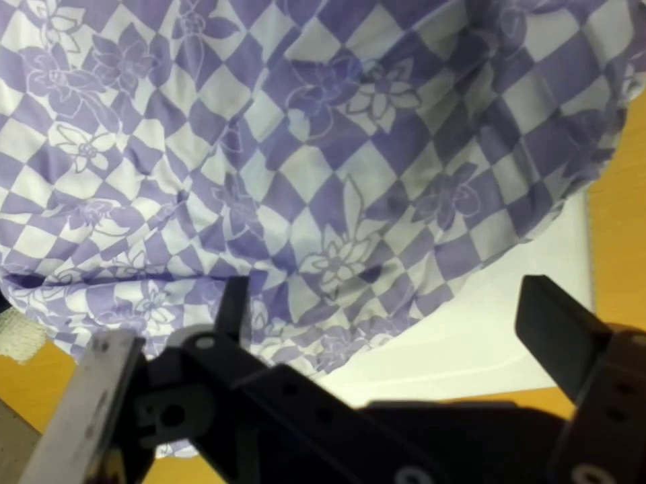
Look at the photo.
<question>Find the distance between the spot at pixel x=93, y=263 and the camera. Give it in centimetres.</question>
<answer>22.2</answer>
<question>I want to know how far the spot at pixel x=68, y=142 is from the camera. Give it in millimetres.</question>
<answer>199</answer>
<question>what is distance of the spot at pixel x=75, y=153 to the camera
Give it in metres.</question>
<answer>0.201</answer>
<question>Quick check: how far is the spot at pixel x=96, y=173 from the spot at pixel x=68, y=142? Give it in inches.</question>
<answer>0.6</answer>
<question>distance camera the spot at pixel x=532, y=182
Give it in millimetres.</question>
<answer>164</answer>
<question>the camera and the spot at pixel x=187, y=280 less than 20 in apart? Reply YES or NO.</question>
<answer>YES.</answer>
